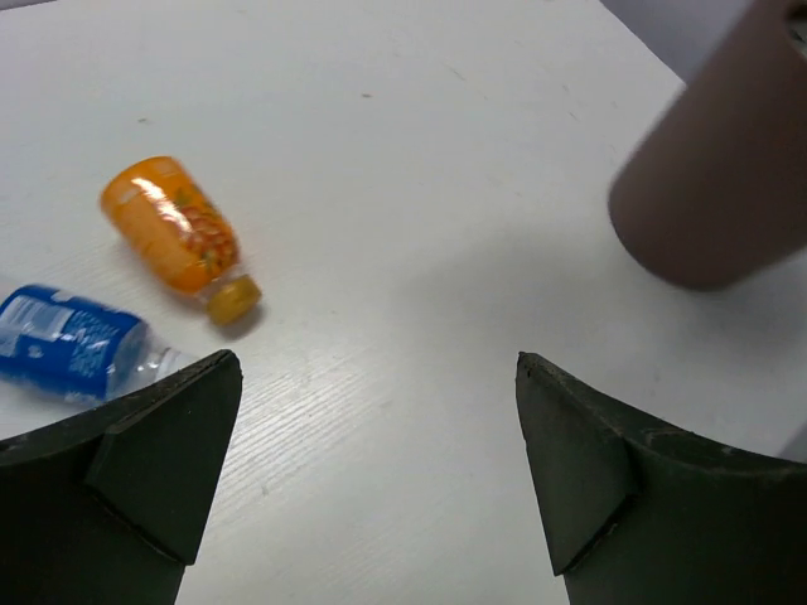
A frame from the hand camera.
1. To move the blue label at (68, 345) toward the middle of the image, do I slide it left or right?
right
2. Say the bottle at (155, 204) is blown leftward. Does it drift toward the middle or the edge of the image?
the edge
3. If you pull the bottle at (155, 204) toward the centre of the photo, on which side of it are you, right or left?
right
